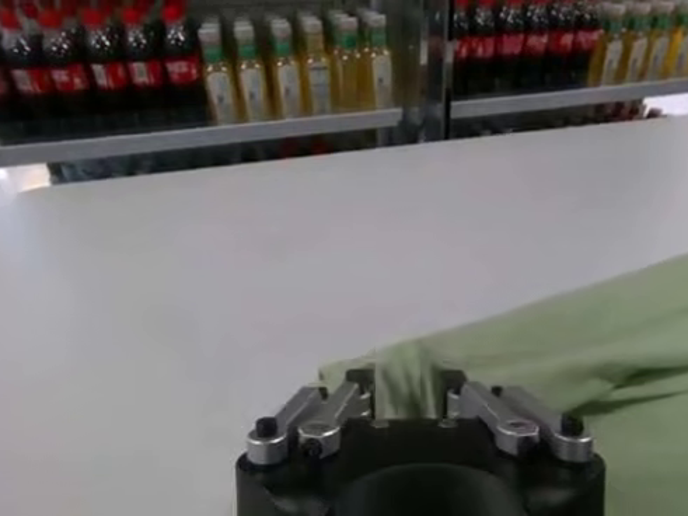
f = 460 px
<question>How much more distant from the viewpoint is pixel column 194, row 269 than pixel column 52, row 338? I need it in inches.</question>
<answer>2.6 inches</answer>
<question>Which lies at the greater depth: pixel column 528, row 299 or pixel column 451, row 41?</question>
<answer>pixel column 451, row 41</answer>
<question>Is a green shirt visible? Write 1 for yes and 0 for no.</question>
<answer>1</answer>
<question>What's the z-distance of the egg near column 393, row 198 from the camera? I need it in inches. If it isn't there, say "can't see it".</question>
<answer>can't see it</answer>
